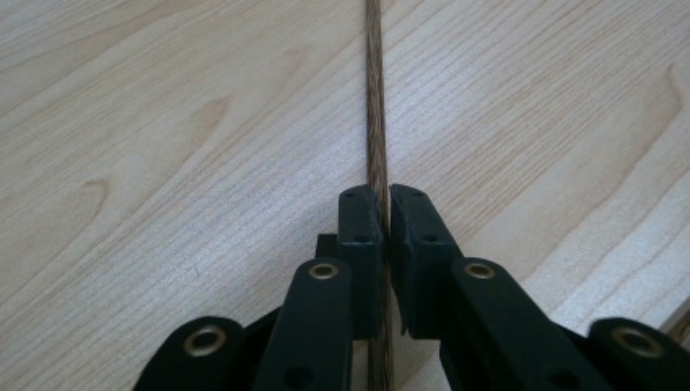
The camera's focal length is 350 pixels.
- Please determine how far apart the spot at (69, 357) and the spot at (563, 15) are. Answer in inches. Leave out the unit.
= 8.2
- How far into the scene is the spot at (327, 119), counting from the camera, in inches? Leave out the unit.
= 5.0
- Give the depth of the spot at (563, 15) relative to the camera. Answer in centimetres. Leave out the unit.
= 13.8
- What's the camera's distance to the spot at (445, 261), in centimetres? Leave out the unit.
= 7.5
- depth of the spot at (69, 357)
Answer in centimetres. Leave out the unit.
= 10.3
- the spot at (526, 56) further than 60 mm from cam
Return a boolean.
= True
